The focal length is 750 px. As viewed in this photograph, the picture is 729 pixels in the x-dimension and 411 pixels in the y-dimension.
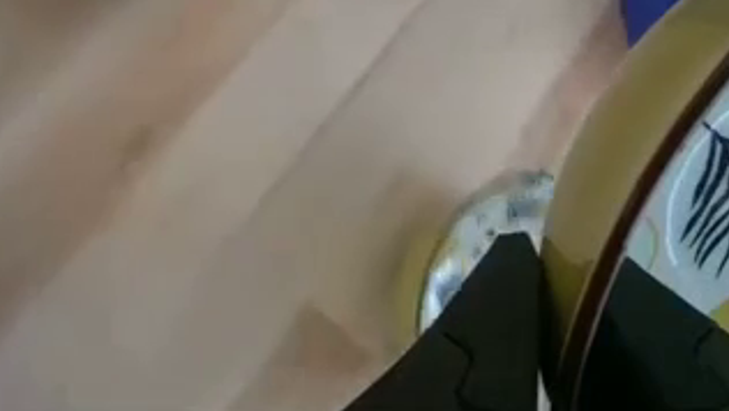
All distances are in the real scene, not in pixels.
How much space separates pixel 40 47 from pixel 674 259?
224mm

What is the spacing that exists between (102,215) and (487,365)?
0.239 metres

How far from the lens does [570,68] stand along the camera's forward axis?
0.408 metres

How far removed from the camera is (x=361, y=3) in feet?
1.077

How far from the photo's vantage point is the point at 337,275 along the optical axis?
1.119 ft

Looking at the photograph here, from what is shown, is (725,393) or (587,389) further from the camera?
(587,389)

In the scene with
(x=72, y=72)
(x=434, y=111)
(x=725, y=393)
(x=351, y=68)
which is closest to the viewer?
(x=725, y=393)

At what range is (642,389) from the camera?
65mm

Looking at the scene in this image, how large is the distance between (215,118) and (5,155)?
0.072 metres

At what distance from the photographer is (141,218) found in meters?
0.291

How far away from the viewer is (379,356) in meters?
0.359

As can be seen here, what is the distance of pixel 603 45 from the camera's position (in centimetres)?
42.1

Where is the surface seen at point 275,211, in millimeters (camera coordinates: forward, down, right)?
(320, 2, -35)

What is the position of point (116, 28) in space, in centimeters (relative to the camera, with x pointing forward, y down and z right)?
(27.6, -6.3, -8.6)

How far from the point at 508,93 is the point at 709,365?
1.087 ft

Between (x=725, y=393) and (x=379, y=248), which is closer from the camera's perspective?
(x=725, y=393)

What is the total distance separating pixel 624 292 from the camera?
81 millimetres

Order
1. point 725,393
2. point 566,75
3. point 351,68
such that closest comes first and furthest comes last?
point 725,393 → point 351,68 → point 566,75

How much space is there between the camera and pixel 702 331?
71mm

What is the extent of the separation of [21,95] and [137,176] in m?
0.046

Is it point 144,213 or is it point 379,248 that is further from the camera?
point 379,248

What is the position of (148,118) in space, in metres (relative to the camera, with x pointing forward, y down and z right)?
(0.287, -0.032, -0.077)

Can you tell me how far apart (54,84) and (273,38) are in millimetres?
83
